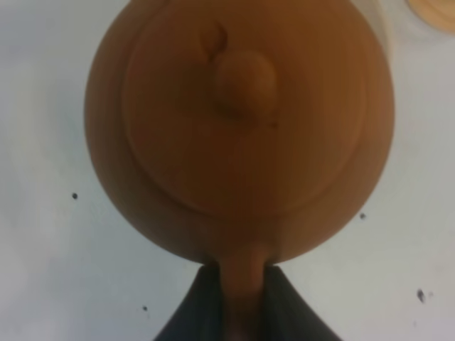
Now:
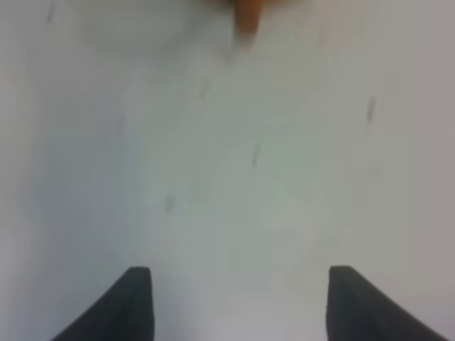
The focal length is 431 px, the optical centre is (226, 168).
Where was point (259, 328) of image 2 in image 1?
out of view
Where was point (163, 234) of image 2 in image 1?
out of view
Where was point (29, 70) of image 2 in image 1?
[60, 232]
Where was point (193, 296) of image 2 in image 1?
out of view
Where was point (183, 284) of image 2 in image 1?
out of view
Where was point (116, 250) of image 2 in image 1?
out of view
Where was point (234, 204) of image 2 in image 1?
out of view
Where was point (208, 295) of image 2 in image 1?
out of view
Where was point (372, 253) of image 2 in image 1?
out of view
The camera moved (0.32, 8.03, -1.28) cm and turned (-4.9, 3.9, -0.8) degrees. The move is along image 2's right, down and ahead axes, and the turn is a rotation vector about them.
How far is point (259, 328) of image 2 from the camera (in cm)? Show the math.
Same point in image 1: out of view, so can't triangulate
Estimated depth ≈ 33.8 cm
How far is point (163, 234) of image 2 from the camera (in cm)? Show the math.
Same point in image 1: out of view, so can't triangulate
Estimated depth ≈ 31.8 cm
